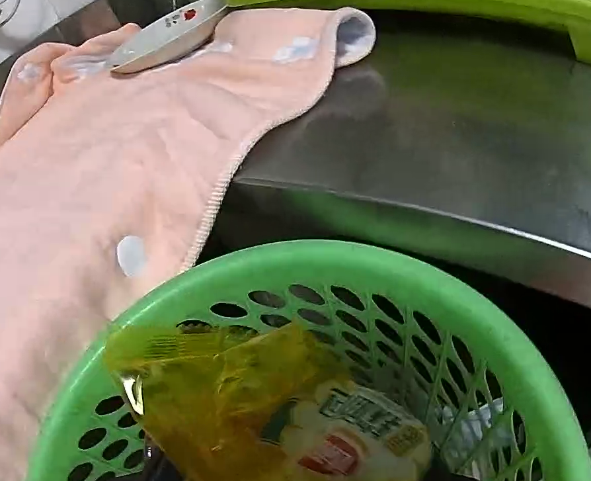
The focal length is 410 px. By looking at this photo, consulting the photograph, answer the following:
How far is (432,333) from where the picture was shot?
19.2cm

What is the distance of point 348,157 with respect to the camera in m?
0.213

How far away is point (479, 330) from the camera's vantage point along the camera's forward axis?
162mm

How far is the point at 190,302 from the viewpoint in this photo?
0.733 feet

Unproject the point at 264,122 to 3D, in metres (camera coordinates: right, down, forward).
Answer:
(-0.018, -0.071, 0.236)

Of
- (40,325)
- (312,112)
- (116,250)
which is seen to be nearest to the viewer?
(40,325)

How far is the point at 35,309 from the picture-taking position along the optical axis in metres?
0.196

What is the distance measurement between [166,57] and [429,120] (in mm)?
336

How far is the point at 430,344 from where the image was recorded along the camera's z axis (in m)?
0.200

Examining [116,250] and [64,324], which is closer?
[64,324]

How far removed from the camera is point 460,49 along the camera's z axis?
0.947 feet

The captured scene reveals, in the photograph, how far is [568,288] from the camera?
6.00 inches

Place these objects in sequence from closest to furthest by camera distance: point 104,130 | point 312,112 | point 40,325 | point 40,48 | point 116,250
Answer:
point 40,325
point 116,250
point 312,112
point 104,130
point 40,48

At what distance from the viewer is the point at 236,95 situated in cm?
26.6

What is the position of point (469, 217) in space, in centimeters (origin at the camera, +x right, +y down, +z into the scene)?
(7.4, -1.3, 16.6)

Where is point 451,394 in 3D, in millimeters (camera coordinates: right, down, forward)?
(89, 83, 205)

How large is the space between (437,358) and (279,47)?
26.4 centimetres

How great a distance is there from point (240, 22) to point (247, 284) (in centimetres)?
28.3

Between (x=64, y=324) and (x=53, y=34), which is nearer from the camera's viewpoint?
(x=64, y=324)

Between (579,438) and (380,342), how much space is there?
5.16 inches

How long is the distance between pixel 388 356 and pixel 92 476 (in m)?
0.195

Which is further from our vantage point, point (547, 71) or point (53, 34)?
point (53, 34)

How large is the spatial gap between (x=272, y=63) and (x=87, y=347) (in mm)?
234
